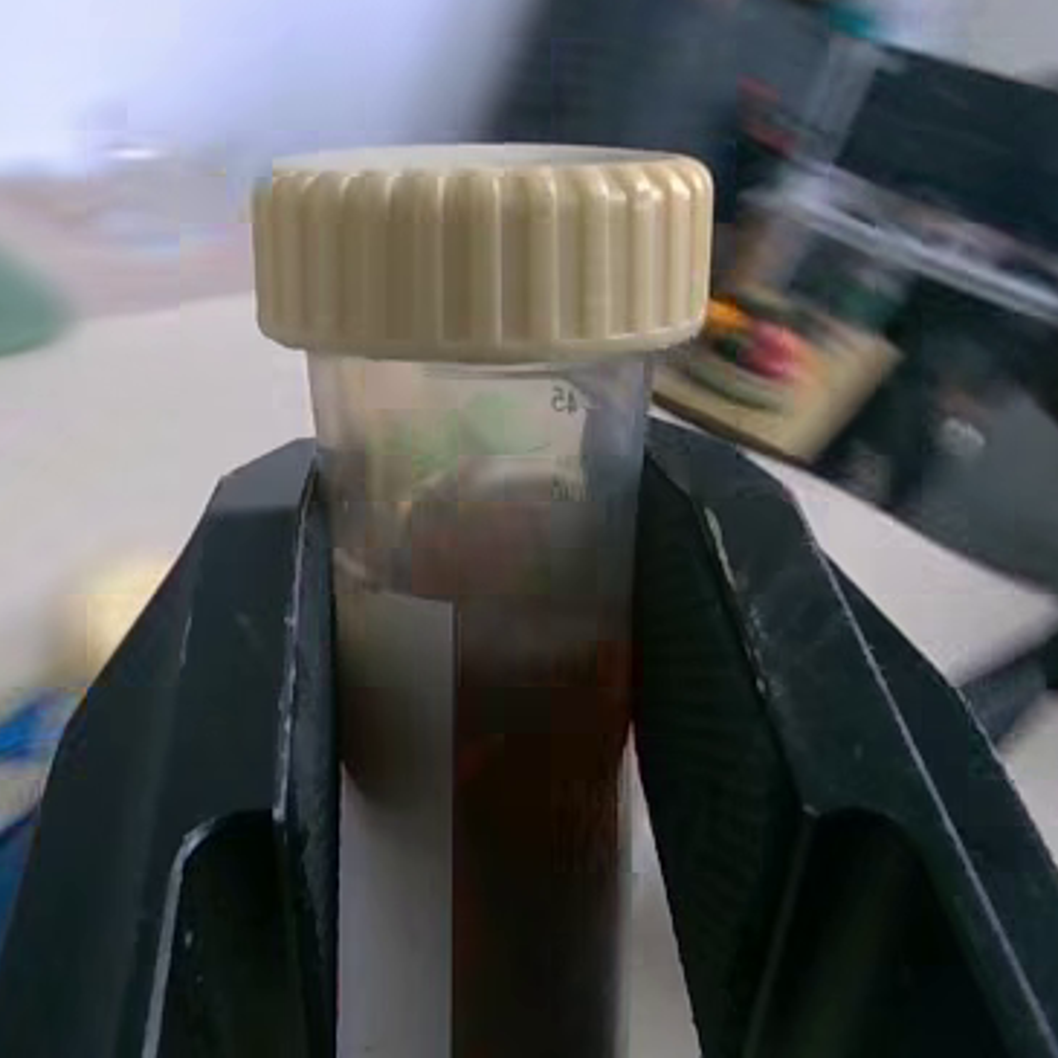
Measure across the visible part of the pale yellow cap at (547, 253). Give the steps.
True span ≈ 3.2 cm
Edges: (256, 253), (708, 253)
Span in the image = 708 - 256 = 452 px
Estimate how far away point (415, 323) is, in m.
0.075
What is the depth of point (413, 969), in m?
0.086
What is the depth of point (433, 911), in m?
0.084
